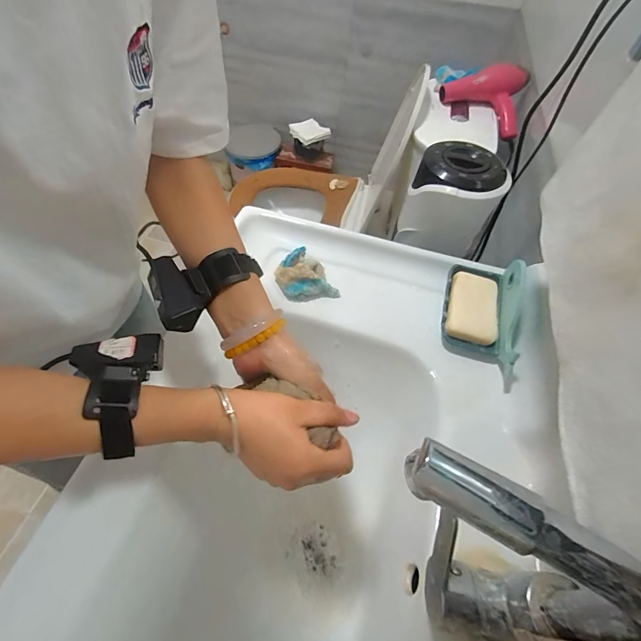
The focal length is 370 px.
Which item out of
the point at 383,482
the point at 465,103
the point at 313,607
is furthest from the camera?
the point at 465,103

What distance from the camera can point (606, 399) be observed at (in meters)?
0.264

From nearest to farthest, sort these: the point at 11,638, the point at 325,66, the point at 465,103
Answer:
the point at 11,638 < the point at 465,103 < the point at 325,66

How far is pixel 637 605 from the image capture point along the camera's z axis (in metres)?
0.183

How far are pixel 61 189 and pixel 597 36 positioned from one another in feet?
1.911

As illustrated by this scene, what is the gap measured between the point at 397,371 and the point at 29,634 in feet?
1.417

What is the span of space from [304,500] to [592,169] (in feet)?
1.594

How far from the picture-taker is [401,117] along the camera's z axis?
1.077m

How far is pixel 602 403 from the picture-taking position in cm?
26.7

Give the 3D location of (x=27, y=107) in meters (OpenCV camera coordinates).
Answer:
(-0.162, -0.118, 0.182)

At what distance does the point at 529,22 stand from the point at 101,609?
1.616 meters

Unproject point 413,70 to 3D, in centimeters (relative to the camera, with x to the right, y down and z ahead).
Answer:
(36.1, -98.5, 139.4)

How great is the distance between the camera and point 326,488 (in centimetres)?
51.8

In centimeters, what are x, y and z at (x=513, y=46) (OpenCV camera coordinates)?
(60.6, -87.4, 114.3)

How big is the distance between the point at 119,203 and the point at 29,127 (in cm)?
9.1

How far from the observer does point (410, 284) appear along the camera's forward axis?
1.895ft

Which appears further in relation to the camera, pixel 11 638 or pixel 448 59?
pixel 448 59

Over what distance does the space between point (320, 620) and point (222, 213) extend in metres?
0.439

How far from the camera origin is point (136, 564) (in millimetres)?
368

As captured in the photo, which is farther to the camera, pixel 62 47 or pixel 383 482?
pixel 383 482

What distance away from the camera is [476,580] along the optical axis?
30.8 centimetres

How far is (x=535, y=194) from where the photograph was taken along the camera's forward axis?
2.310ft

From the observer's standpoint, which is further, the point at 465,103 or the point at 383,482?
the point at 465,103
